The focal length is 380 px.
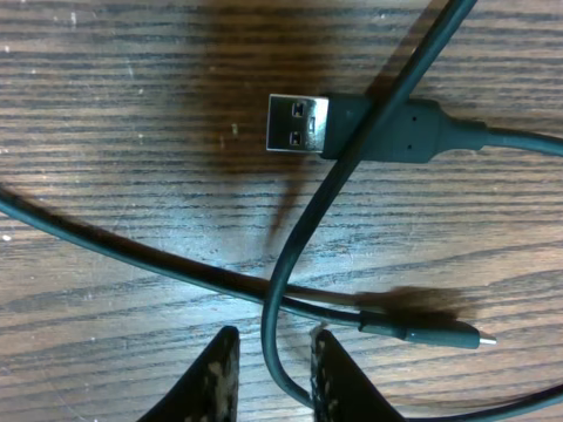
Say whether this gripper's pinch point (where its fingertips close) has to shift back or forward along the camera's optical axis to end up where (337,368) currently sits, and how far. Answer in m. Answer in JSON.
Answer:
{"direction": "back", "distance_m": 0.024}

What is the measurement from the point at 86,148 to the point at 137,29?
31mm

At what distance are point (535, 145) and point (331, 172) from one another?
0.05 metres

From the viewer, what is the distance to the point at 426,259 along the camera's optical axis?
0.11m

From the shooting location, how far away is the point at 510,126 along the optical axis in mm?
92

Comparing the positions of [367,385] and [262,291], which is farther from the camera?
[262,291]

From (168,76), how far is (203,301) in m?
0.07

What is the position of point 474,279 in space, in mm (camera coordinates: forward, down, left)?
(115, 21, -58)

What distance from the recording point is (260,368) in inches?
5.15

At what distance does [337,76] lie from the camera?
84 millimetres

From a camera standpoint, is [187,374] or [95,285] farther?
[95,285]

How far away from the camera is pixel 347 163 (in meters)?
0.09

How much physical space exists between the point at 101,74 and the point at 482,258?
111 millimetres

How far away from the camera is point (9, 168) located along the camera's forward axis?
0.301ft

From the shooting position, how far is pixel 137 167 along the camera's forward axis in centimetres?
9.3

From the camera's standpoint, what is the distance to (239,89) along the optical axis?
0.09 metres

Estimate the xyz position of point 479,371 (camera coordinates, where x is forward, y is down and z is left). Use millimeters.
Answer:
(136, 58, -71)

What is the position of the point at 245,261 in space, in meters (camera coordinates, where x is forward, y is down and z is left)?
(0.108, 0.014, 0.010)

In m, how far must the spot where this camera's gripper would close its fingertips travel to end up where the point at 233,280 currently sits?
0.03

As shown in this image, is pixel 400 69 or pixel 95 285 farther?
pixel 95 285

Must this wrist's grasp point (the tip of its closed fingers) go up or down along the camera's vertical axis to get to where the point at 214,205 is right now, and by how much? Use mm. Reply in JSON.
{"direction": "up", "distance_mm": 35}

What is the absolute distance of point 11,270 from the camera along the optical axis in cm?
10.7

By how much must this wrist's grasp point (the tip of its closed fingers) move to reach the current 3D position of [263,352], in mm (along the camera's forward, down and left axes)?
(20, 9, 4)

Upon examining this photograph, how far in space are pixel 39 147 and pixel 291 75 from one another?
0.202ft
